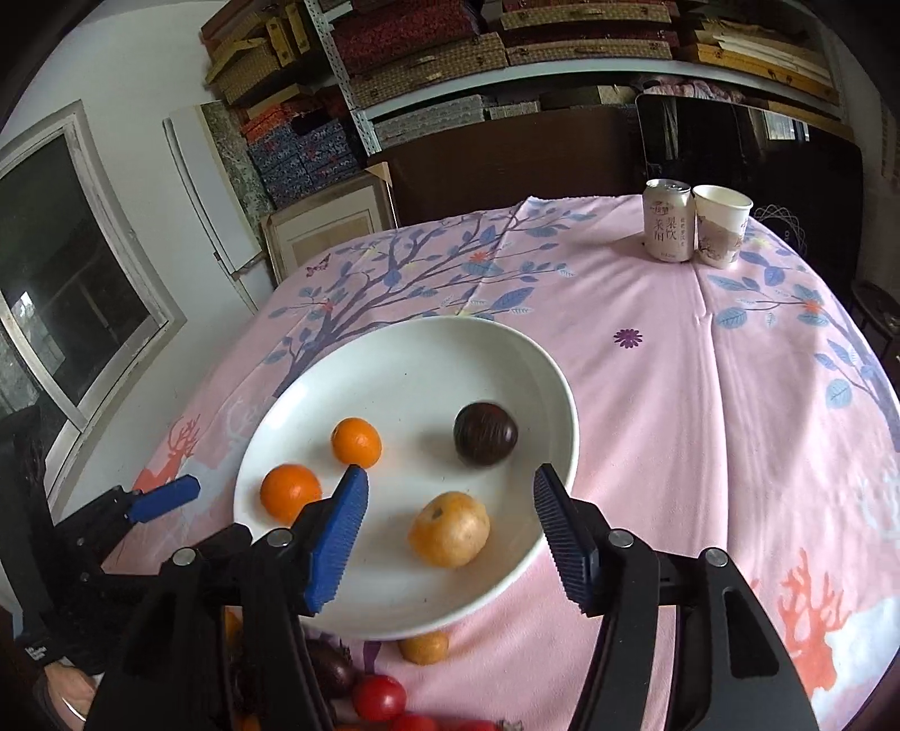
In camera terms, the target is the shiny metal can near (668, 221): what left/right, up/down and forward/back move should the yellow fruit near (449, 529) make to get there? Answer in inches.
9.3 inches to the right, 9.8 inches up, 5.3 inches forward.
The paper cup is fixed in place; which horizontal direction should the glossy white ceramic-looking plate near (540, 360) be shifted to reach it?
Right.
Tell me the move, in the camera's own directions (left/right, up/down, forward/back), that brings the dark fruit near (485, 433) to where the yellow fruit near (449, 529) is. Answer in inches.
0.9 inches to the left, 1.6 inches down, 2.0 inches back.
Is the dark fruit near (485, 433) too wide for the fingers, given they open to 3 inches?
No.
